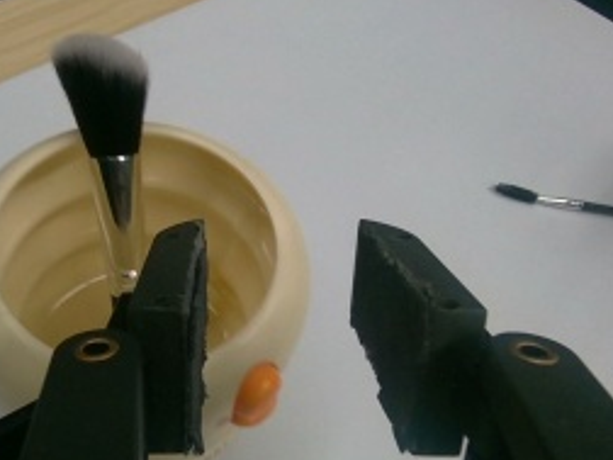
depth diff the spot at <405, 115> - the spot at <417, 312>:
28 centimetres
the spot at <152, 83> compared to the spot at <225, 8>, nearer:
The spot at <152, 83>
spatial distance the spot at <40, 79> to the spot at <225, 8>:
15 centimetres
deeper object, the spot at <475, 8> vs the spot at <40, 79>:
The spot at <475, 8>
Euclidean the spot at <475, 8>–the spot at <147, 13>:
27 centimetres
estimated depth of the spot at <147, 13>:
38 centimetres
true distance the spot at <405, 115> to the spot at <152, 83>:
17 centimetres
